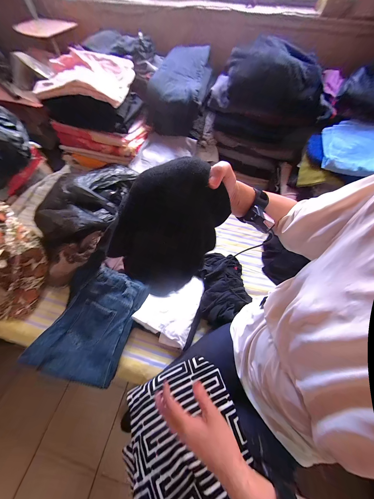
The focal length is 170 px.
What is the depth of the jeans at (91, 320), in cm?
56.2
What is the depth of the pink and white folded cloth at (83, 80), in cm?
64.1
